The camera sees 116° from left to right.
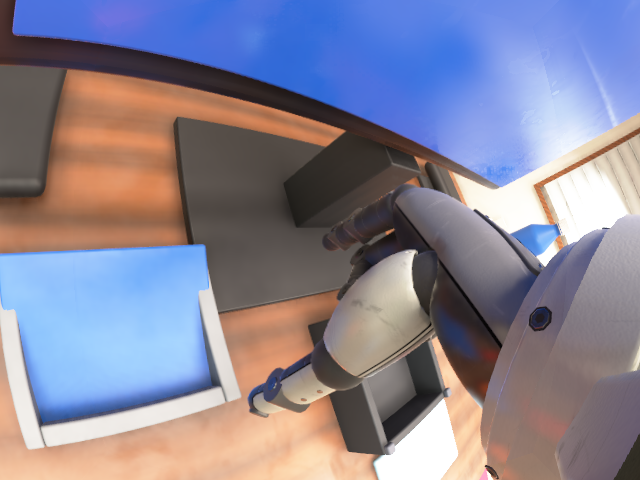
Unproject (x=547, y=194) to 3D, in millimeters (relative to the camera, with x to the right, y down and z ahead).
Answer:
(2168, -434, 2438)

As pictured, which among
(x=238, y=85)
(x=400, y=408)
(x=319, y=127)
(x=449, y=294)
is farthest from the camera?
(x=319, y=127)

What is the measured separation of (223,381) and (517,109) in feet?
0.90

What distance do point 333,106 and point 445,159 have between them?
159 mm

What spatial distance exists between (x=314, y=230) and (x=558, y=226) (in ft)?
1.74

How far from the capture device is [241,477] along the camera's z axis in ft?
0.59

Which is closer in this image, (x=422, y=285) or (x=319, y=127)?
(x=422, y=285)

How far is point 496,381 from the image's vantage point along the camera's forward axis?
4.3 cm

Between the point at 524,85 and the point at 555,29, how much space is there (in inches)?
2.03

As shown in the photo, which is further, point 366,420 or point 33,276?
point 366,420

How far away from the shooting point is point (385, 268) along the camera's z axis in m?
0.08

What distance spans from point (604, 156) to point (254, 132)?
10.428 ft

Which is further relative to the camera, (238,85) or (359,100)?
(359,100)

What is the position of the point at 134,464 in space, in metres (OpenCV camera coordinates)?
(-0.117, 0.141, 0.138)

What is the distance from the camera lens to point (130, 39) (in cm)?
7.0

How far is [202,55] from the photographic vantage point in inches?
3.48

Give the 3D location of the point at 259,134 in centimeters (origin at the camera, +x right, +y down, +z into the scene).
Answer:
(-6.4, -11.2, 31.6)

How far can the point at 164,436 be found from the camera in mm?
160

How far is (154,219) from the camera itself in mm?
218

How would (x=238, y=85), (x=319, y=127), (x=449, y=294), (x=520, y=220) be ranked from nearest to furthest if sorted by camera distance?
(x=449, y=294)
(x=238, y=85)
(x=319, y=127)
(x=520, y=220)

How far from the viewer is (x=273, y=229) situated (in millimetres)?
280

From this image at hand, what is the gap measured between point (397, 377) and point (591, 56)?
0.35m

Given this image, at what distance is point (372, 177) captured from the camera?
0.23 meters
